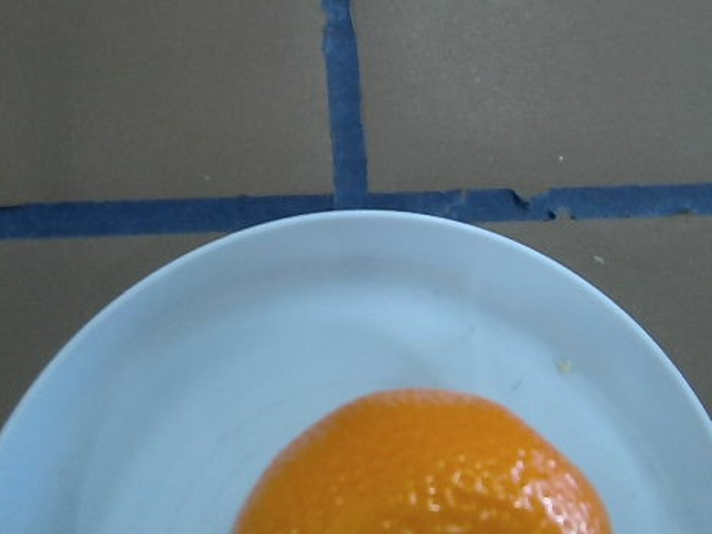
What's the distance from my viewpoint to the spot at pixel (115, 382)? 17.3 cm
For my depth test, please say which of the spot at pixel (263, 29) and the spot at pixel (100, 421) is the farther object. the spot at pixel (263, 29)
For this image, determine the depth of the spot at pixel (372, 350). 18.7 cm
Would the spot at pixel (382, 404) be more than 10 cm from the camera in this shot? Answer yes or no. yes
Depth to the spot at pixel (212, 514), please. 17.9 cm
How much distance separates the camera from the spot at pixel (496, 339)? 19.0 cm
